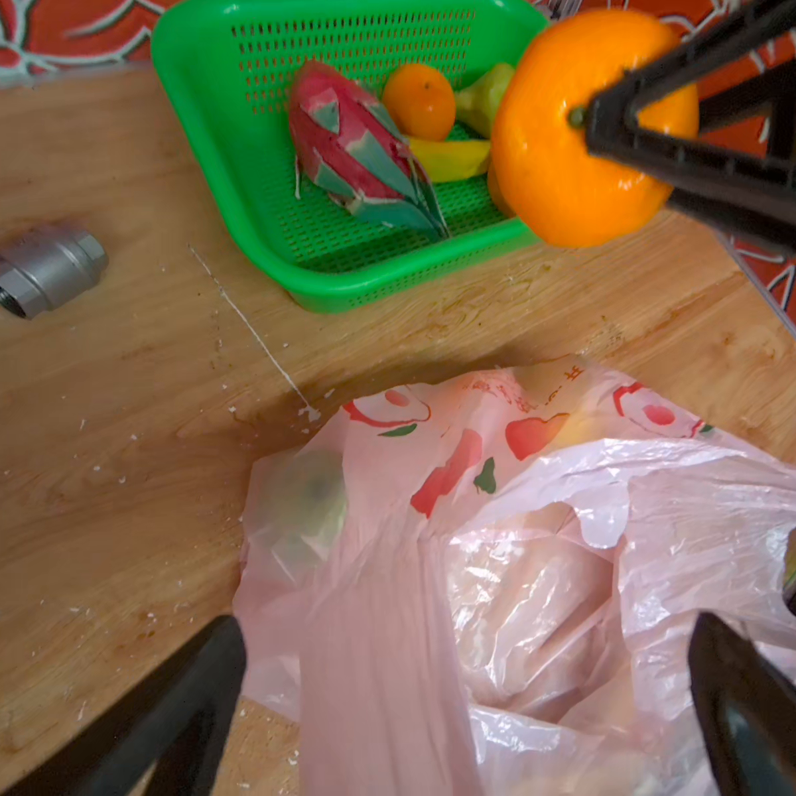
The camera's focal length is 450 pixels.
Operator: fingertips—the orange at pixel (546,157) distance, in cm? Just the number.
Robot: 15.0
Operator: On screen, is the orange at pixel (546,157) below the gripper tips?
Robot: no
